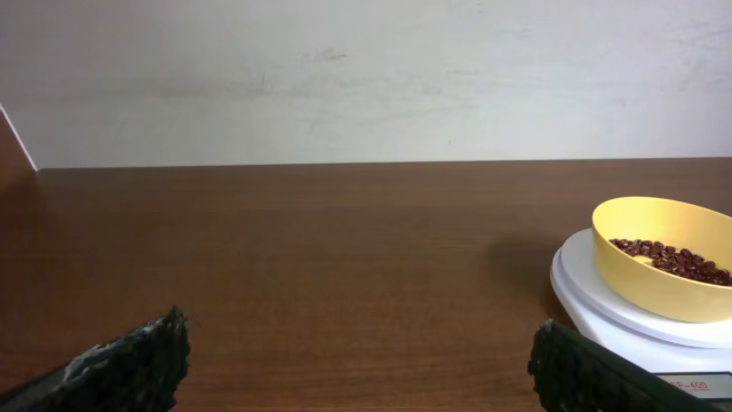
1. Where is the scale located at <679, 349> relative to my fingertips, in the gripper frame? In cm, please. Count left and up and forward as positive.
-22.4, -13.4, 12.0
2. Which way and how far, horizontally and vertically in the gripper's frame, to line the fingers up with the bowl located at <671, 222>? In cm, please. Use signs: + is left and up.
-26.9, -8.3
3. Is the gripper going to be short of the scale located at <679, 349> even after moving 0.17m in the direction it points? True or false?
False.
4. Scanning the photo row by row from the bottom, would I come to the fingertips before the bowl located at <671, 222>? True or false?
True.
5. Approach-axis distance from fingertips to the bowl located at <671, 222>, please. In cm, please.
21.5
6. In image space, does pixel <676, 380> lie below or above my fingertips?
Below.
